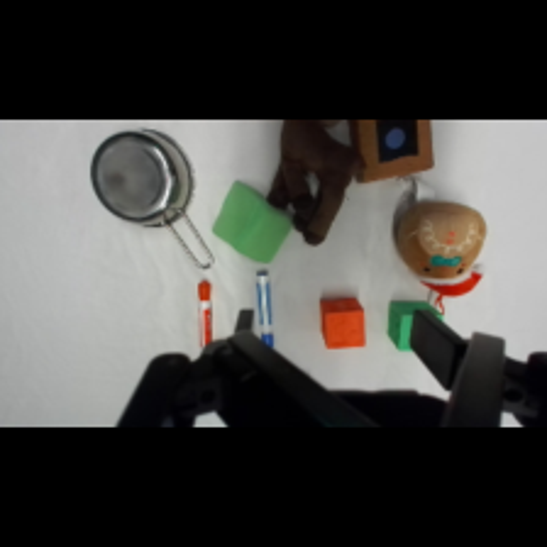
Q: Estimate the real-world distance between the blue marker at <264, 306> and the red cube at <343, 321>. I need it in inches. A rough figure will do. Answer in a sentence.
A: The straight-line distance between the blue marker at <264, 306> and the red cube at <343, 321> is 5 in.
Q: how wide the red cube at <343, 321> is? I need it in inches. A rough figure will do. Answer in a sentence.
A: Measured across, the red cube at <343, 321> comes to 2 in.
Q: the depth at the red cube at <343, 321>? I need it in inches. A rough figure will do. Answer in a sentence.
A: Measured from the camera, the red cube at <343, 321> is 17 in away.
Q: Estimate the distance from the camera to the blue marker at <264, 306>. I need it in inches. A rough figure will do. Answer in a sentence.
A: The distance between the lens and the blue marker at <264, 306> is 18 in.
